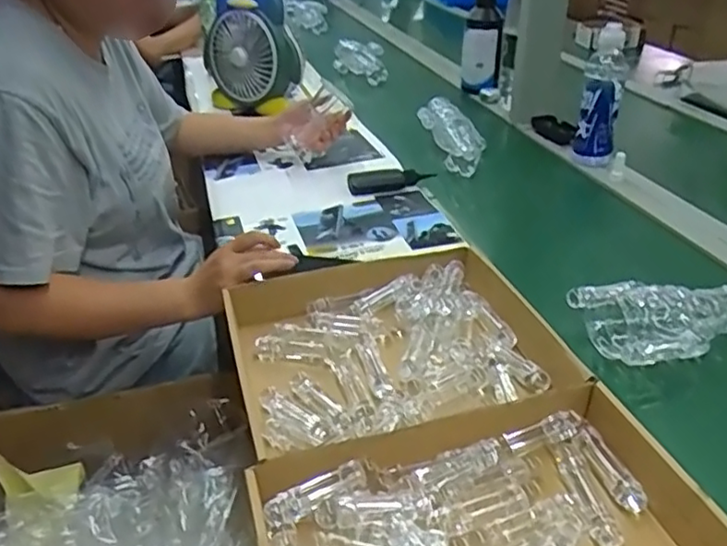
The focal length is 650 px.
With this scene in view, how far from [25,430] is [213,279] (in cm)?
30.1

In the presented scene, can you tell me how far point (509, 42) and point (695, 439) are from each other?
1031 millimetres

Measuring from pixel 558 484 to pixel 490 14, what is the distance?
1279 mm

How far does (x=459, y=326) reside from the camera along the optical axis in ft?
2.346

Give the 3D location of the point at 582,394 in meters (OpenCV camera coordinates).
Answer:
(0.197, 0.109, 0.579)

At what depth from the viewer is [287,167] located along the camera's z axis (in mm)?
1183

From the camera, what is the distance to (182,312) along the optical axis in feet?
2.612

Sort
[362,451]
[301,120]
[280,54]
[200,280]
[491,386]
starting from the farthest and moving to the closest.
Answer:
[280,54]
[301,120]
[200,280]
[491,386]
[362,451]

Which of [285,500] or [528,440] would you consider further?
[528,440]

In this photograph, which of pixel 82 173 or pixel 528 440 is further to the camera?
pixel 82 173

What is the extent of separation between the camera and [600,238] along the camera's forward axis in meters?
1.238

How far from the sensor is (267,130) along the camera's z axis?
128.0 cm

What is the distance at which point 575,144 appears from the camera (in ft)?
3.943

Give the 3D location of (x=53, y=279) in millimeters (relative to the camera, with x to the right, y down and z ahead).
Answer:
(-378, 8, 788)

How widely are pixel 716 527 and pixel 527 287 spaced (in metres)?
0.832

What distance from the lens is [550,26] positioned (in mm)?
1255

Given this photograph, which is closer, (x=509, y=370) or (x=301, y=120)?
(x=509, y=370)

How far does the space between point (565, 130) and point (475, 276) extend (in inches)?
28.56

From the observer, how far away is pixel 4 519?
68.5 centimetres

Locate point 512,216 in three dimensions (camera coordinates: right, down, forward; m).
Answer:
(0.318, -0.121, 1.378)

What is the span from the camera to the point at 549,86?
1.326m

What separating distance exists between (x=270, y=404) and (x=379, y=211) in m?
0.473

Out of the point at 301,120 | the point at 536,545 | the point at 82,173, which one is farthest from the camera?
the point at 301,120
